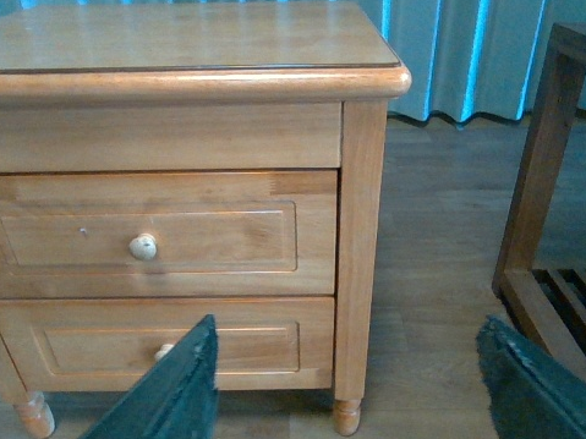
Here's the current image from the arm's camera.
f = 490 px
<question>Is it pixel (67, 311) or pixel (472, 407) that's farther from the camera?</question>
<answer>pixel (472, 407)</answer>
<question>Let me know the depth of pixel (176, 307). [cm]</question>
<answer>52.6</answer>
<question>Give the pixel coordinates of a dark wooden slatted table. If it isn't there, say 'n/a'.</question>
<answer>(541, 151)</answer>
